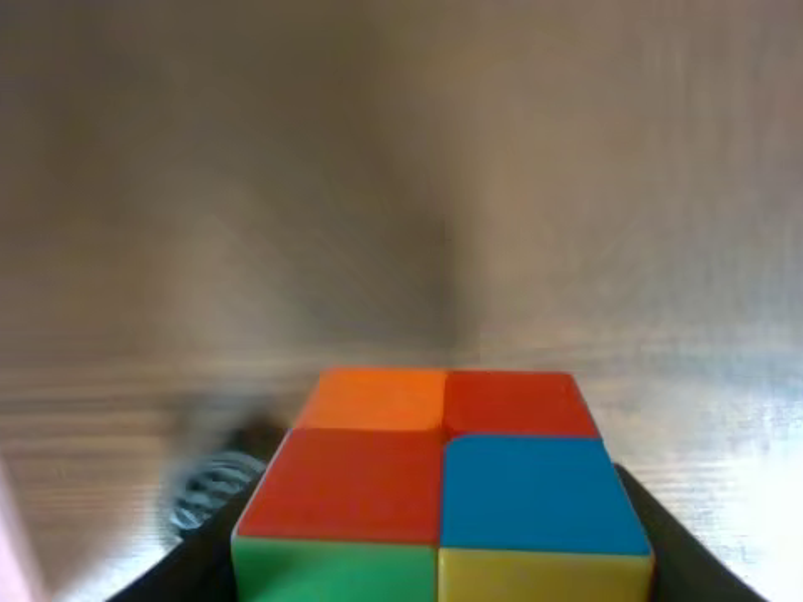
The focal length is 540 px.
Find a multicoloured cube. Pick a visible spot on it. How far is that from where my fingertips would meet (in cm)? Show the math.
Where the fingertips would meet: at (420, 498), depth ≈ 9.5 cm
Multicoloured cube: at (439, 495), depth ≈ 7.1 cm
Forward = object depth - fingertip depth = 7.1 - 9.5 = -2.4 cm
Right of the fingertips ≈ 0.3 cm
Down from the fingertips ≈ -0.9 cm
Total distance = √(forward² + right² + down²) = √((-2.4)² + 0.3² + (-0.9)²) = 2.6 cm
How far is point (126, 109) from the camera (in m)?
0.181
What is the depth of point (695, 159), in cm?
14.2
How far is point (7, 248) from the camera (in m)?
0.206
